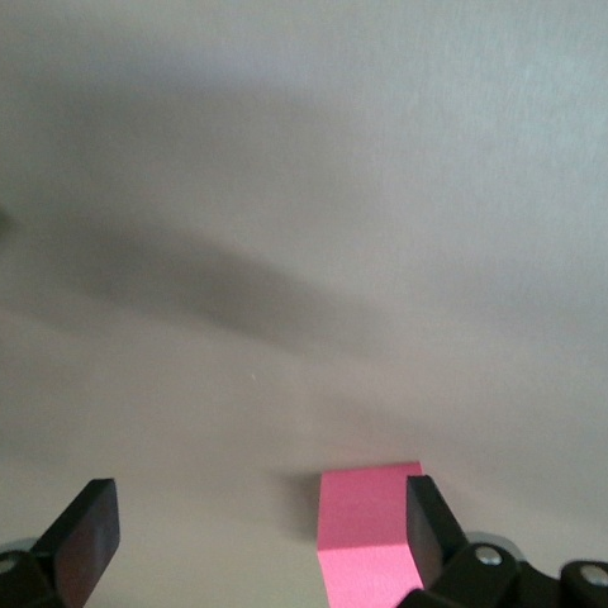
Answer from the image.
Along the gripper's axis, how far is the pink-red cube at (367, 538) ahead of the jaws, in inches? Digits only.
3
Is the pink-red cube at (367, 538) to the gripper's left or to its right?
right
